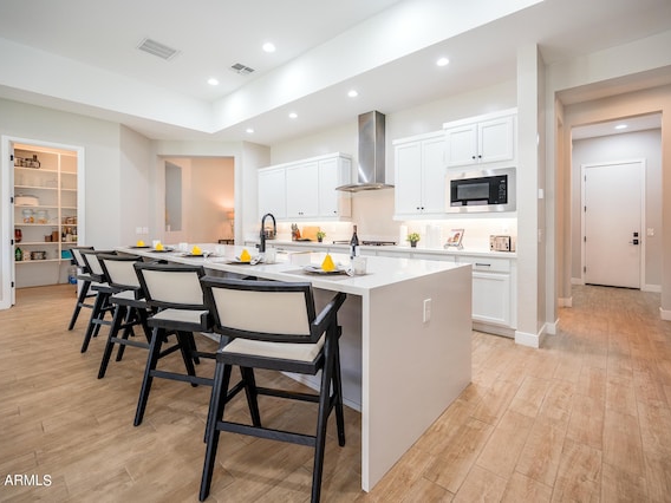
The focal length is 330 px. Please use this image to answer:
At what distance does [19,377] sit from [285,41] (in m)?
4.16

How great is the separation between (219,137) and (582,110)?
5.84 m

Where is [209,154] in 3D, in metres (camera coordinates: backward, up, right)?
(-6.76, 1.96, -2.52)

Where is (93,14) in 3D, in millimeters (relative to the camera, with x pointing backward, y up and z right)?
(-3628, 2531, -2574)

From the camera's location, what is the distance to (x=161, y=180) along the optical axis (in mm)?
6791

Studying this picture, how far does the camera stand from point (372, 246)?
176 inches

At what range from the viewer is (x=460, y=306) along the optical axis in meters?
2.14

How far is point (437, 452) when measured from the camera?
1.64 metres

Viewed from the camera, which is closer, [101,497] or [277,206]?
[101,497]

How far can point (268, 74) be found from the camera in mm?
4883

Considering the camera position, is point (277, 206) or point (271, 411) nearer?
point (271, 411)

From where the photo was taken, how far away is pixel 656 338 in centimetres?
331

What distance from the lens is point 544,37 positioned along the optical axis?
2.91m

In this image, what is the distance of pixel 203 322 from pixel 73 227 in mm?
7198

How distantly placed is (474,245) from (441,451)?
10.0 feet

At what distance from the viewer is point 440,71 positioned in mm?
3615

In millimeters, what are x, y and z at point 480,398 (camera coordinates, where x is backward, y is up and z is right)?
(-2166, -971, 959)

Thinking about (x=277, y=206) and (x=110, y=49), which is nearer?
(x=110, y=49)

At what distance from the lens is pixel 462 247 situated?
412 centimetres

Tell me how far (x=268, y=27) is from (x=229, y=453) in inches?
161

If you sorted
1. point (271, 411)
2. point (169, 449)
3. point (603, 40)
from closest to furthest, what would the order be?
point (169, 449) < point (271, 411) < point (603, 40)

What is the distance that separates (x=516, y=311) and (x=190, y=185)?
837 centimetres

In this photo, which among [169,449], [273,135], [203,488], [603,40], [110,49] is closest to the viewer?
[203,488]
